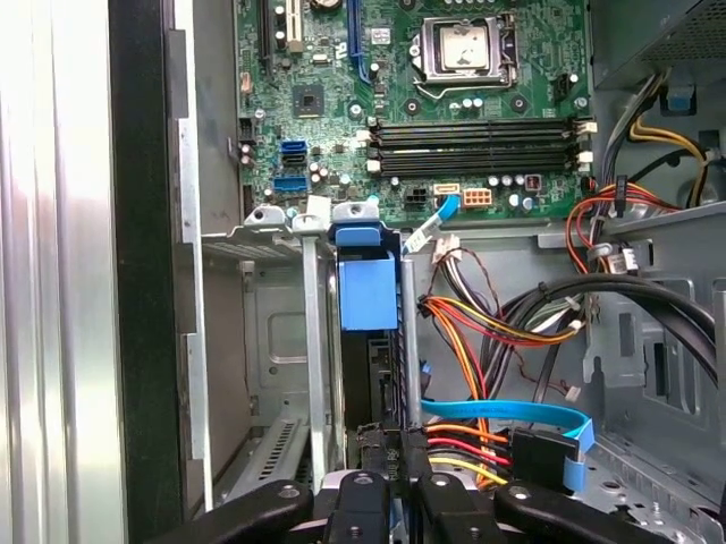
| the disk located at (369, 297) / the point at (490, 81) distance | 0.221 metres |
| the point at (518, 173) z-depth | 0.311 metres |
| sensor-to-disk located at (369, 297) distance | 0.169 metres |
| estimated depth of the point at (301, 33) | 0.306 metres |
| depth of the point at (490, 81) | 0.311 metres |
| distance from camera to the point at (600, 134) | 0.323 metres |
